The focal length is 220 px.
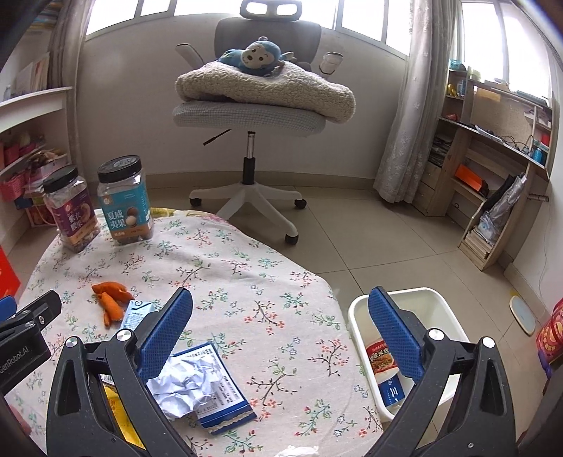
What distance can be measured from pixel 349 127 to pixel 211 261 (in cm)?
126.7

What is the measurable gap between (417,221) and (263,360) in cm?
135.2

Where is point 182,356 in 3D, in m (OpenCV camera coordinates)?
(-0.112, 0.144, 0.197)

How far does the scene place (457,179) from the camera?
3.751 ft

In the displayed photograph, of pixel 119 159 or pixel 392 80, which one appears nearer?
pixel 119 159

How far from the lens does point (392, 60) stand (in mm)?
995

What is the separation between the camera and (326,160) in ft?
4.414

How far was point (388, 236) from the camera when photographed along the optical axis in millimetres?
1018

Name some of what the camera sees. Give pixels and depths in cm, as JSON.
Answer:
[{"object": "food packet", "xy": [382, 359], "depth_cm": 37.6}, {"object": "crumpled paper", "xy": [183, 387], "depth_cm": 15.7}, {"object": "carton", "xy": [135, 313], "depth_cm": 19.6}, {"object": "white bin", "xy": [442, 309], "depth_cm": 31.9}, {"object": "office chair", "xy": [250, 113], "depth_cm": 52.8}, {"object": "blue-and-white packet", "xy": [229, 390], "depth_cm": 17.6}]

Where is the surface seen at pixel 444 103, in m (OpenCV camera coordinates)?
(1.325, -1.022, 1.154)

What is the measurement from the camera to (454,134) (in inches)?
39.61

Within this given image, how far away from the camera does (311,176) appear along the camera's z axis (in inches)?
54.18

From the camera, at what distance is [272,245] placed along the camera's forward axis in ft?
2.769

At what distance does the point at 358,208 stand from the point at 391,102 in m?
0.825

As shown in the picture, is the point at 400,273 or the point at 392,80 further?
the point at 392,80

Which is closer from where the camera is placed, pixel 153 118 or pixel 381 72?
pixel 153 118

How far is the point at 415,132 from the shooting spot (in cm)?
100.9

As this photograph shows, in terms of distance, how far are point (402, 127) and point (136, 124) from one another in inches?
60.76
